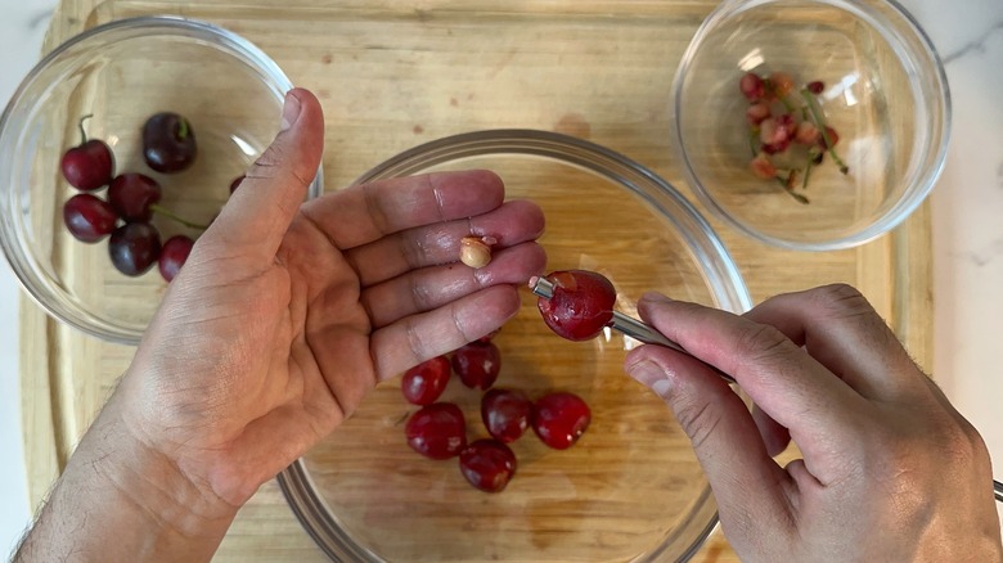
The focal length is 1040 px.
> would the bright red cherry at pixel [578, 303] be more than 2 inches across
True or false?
False
